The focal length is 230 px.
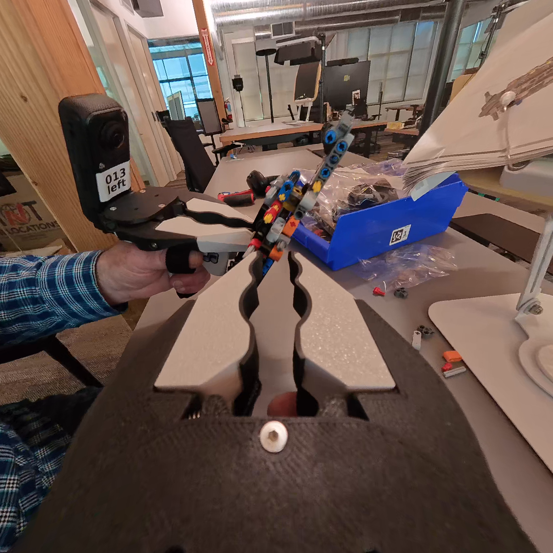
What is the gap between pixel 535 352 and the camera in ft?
0.758

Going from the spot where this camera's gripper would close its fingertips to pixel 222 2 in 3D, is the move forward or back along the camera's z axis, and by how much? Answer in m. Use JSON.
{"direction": "forward", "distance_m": 4.353}

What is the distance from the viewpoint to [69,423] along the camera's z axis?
1.014 ft

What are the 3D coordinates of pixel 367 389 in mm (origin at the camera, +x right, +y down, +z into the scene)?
(25, 31, 63)

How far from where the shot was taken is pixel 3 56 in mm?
408

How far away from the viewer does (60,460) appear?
0.271m

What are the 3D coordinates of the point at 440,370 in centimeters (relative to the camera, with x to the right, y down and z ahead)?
(16.6, 9.6, 23.5)

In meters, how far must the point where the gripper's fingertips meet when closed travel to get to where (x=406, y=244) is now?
0.370

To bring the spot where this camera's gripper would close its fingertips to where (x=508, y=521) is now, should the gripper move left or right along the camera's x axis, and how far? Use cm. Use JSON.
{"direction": "right", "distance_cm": 4.1}

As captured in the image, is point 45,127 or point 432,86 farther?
point 432,86

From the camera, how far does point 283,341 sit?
0.935ft

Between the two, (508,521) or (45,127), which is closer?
(508,521)

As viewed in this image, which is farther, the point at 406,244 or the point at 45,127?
the point at 45,127

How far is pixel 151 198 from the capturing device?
23.4 cm

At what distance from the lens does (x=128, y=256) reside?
0.744 feet

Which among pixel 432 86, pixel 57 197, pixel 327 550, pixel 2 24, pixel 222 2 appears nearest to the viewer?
pixel 327 550

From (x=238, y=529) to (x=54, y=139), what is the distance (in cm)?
71.4

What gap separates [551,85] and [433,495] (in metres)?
0.300

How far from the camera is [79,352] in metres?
1.298

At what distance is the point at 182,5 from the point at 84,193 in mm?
6783

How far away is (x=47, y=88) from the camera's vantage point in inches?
17.24

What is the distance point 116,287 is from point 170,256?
0.295ft

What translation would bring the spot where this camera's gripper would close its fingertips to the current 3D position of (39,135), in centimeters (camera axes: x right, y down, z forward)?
(-48.7, -27.4, 32.3)

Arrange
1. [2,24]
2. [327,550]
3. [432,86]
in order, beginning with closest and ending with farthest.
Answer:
[327,550] < [2,24] < [432,86]

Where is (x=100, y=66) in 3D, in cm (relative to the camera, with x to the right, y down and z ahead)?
(-244.7, -291.9, 322.8)

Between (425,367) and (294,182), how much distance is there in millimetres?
147

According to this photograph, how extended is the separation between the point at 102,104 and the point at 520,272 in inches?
20.92
